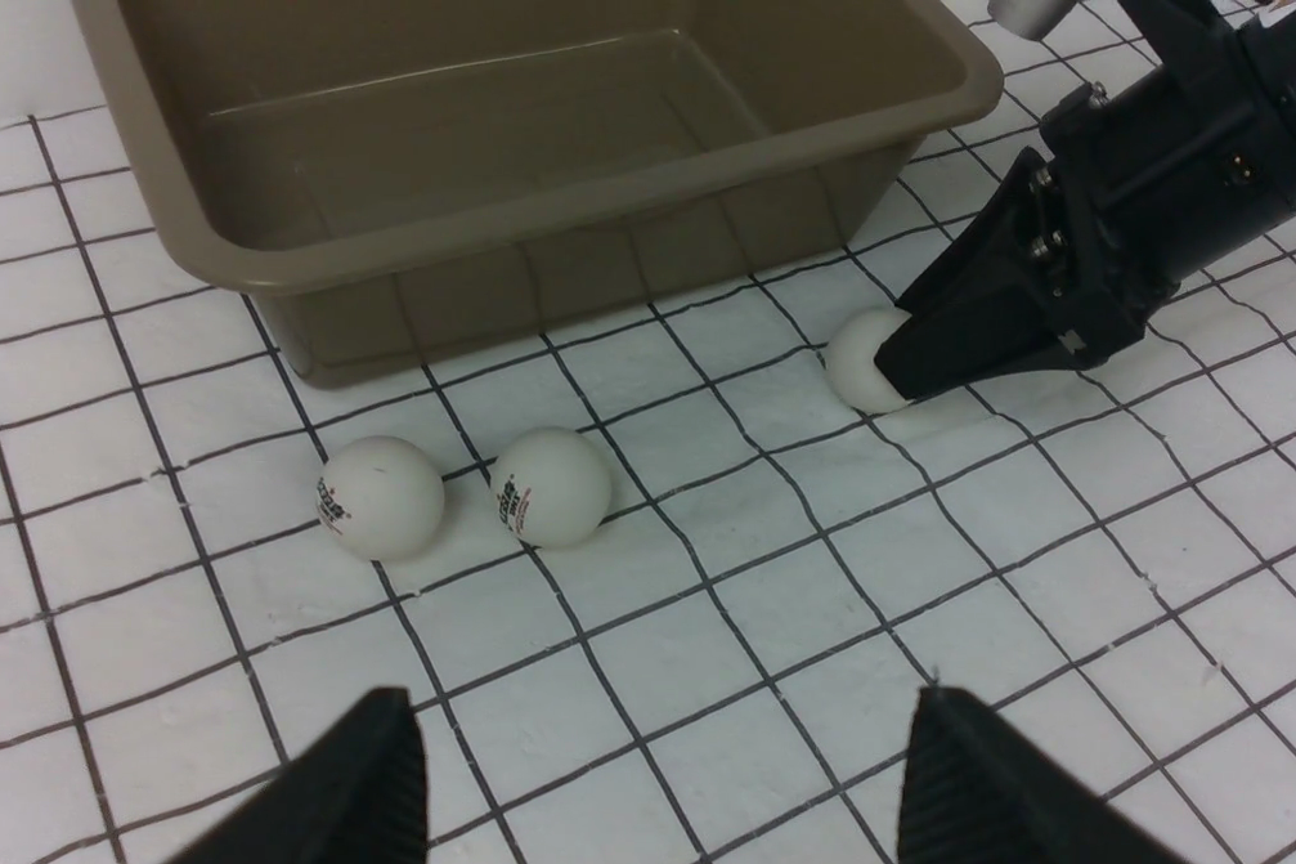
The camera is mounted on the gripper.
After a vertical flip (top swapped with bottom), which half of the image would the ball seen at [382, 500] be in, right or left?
Left.

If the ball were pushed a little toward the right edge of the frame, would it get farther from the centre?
No.

